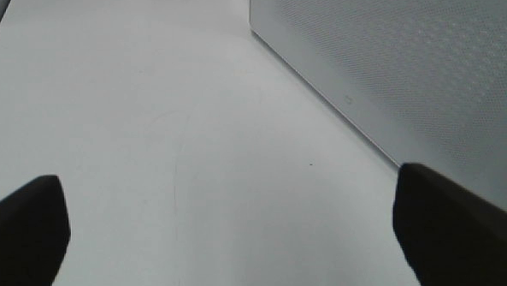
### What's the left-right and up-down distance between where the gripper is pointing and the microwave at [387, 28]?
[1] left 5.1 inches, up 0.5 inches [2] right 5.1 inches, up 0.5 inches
2

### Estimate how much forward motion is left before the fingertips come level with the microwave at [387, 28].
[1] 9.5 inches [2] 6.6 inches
1

